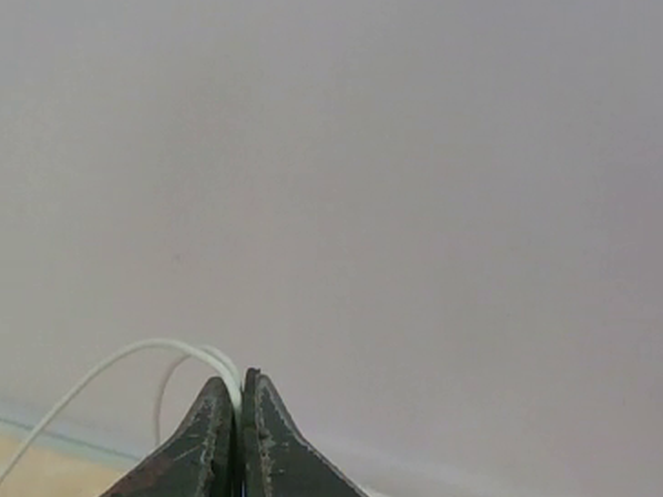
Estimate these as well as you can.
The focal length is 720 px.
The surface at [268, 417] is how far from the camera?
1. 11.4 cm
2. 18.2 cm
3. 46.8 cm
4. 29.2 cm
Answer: 1
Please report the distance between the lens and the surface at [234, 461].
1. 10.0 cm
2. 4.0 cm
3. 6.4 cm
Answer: 1
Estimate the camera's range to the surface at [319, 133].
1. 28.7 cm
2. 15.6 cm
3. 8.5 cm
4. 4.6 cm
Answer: 1
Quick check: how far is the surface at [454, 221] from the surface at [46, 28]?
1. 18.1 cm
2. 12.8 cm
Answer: 1
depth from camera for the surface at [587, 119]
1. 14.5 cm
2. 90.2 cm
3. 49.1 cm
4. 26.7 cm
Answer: 4
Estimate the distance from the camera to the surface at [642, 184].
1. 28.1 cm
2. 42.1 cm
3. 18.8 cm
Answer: 1
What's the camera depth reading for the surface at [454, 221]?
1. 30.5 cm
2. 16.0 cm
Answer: 1
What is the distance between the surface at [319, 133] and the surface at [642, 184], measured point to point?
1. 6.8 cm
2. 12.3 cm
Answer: 2
